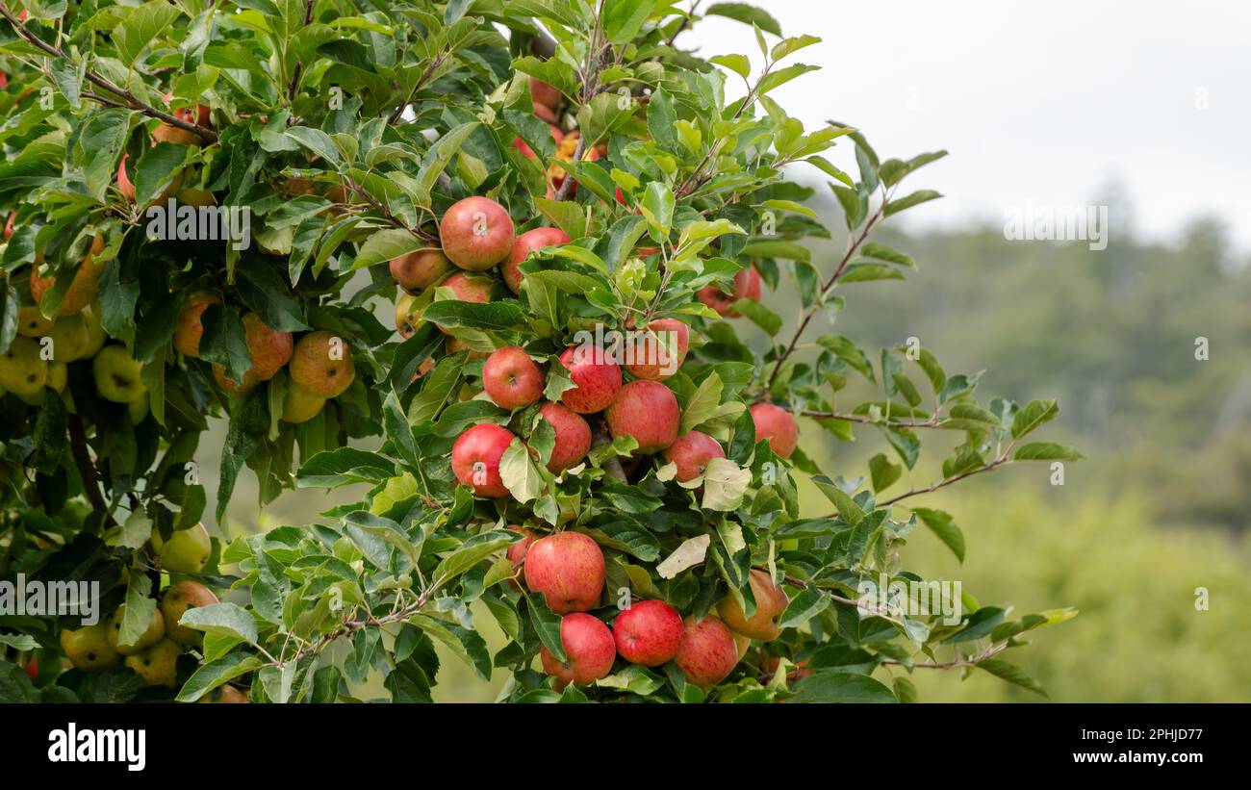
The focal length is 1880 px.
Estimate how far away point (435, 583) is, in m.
1.543
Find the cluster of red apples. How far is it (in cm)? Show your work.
Position in the image: (636, 622)
Endpoints: (508, 556), (774, 639)
Size in pixels = sqrt((774 - 508)^2 + (639 - 556)^2) = 279 px
Physical size: about 24.1 cm
Depth = focal length * physical size / size in pixels = 1880 * 24.1 / 279 = 162.4 cm
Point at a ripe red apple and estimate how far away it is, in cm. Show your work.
Position in the image: (566, 572)
Endpoints: (538, 539), (595, 606)
Size in pixels = sqrt((595 - 538)^2 + (606 - 539)^2) = 88 px
Physical size: about 7.6 cm
Depth = focal length * physical size / size in pixels = 1880 * 7.6 / 88 = 162.4 cm
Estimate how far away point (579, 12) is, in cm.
173.1
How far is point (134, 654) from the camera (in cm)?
199.0
